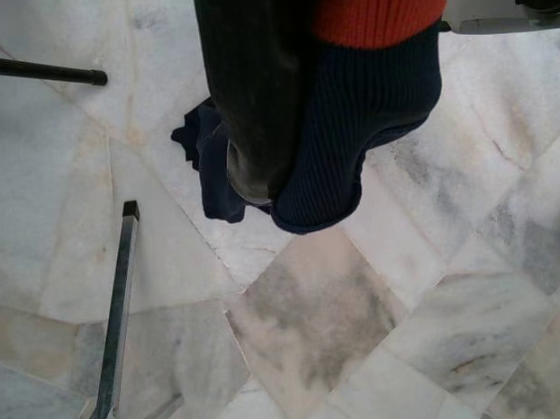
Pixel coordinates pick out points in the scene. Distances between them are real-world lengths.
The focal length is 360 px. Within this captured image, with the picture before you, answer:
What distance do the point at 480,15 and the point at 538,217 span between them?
1.689ft

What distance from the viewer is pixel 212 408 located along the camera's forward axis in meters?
0.73

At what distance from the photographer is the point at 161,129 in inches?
23.54

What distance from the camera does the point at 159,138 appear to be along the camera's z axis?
0.60m

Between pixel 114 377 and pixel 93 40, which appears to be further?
pixel 93 40

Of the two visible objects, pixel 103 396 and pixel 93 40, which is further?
pixel 93 40

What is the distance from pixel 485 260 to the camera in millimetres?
723

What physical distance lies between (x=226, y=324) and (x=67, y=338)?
29.0 cm

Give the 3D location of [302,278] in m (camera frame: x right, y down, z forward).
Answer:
(0.044, 0.130, 0.689)

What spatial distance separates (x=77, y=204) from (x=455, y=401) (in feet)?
2.88

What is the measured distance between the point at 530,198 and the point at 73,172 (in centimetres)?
84.4

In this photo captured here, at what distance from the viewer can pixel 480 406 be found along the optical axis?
812mm

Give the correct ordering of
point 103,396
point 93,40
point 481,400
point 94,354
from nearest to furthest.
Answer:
point 103,396, point 93,40, point 94,354, point 481,400

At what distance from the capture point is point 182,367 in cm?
70.0

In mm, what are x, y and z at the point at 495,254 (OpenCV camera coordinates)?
(436, 92, 723)

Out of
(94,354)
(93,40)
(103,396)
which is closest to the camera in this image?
(103,396)

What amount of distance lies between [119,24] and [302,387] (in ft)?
2.43

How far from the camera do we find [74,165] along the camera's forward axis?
59.6 centimetres

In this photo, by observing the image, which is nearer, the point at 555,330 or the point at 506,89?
the point at 506,89

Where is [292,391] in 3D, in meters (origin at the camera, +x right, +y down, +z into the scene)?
(0.025, 0.377, 0.742)

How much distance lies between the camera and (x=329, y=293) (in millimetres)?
702

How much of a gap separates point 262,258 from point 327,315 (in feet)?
0.58

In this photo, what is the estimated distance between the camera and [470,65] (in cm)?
63.2
